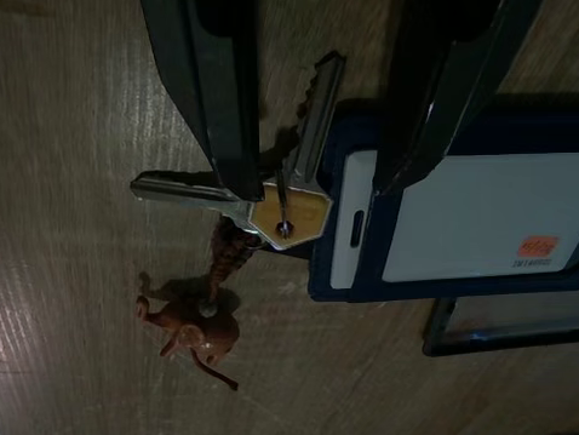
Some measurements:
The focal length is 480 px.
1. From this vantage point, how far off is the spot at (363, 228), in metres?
0.146
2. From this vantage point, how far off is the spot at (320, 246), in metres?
0.151
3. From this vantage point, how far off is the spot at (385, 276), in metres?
0.162
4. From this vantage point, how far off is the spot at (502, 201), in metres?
0.146
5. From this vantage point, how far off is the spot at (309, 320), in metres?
0.192
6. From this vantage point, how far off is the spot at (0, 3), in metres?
0.098
